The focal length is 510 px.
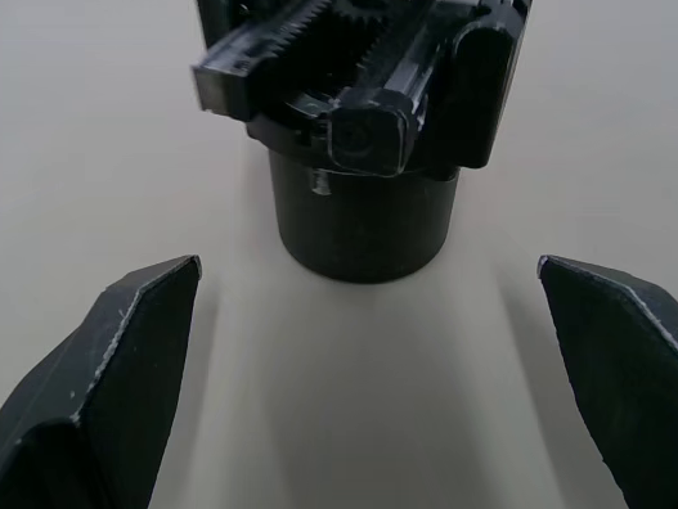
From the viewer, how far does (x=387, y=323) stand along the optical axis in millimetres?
114

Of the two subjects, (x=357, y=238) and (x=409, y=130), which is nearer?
(x=409, y=130)

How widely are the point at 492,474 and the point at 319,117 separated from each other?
6.8cm

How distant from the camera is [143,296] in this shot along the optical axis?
0.245ft

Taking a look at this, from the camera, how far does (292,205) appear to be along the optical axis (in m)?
0.12

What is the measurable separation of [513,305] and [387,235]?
3.2 cm

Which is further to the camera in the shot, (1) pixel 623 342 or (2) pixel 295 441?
(2) pixel 295 441

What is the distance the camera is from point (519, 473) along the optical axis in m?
0.09

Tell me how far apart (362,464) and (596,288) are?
0.05 meters

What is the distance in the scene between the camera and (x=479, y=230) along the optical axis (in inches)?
5.16

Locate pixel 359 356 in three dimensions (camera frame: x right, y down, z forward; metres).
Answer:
(0.004, 0.021, 0.108)

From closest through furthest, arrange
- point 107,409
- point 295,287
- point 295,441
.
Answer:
point 107,409, point 295,441, point 295,287

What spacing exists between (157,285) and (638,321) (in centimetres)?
7.1

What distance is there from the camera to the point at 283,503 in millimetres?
89

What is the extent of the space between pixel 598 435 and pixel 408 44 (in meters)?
0.07

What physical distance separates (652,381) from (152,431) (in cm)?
7.2

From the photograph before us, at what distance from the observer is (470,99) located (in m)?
0.08

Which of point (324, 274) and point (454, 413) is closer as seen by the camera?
point (454, 413)

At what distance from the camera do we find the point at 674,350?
0.07 metres

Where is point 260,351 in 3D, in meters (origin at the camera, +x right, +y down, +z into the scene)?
(-0.017, 0.021, 0.109)

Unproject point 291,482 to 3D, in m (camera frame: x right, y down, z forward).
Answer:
(-0.009, 0.041, 0.091)

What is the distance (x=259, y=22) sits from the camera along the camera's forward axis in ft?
0.28

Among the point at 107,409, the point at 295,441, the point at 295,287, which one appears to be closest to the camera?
the point at 107,409
